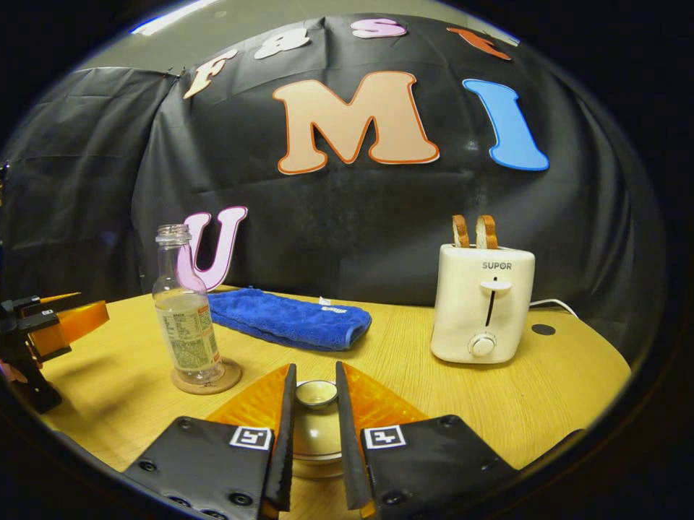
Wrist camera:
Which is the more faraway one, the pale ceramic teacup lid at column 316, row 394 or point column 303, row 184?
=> point column 303, row 184
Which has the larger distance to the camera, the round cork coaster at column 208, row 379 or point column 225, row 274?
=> point column 225, row 274
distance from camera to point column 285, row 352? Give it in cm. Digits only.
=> 31.3
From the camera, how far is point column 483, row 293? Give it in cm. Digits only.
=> 23.8
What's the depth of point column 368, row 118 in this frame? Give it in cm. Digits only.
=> 44.1
